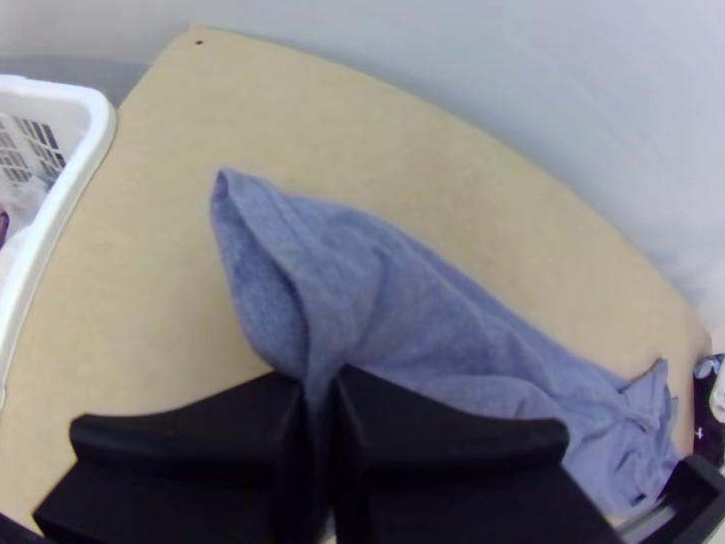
spatial distance the white basket at (40, 252) to the surface at (363, 102): 27.8 cm
measured distance the surface at (54, 265) to the surface at (108, 164): 8.1 cm
nearer the camera, the white basket at (40, 252) or the surface at (363, 102): the white basket at (40, 252)
range to the surface at (544, 157): 35.9 cm
